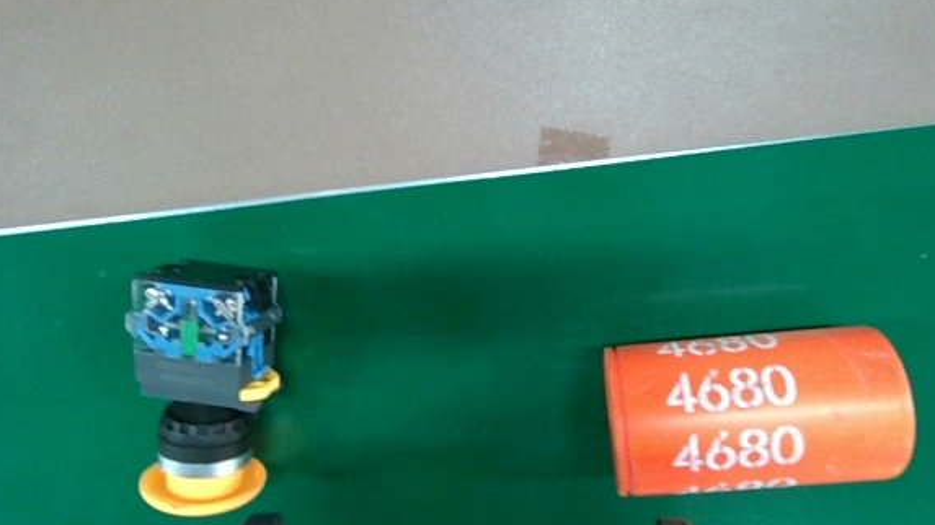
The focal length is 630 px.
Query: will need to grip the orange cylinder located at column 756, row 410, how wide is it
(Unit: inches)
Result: 1.7 inches
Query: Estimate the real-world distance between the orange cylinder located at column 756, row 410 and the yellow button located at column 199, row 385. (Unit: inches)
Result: 6.6 inches
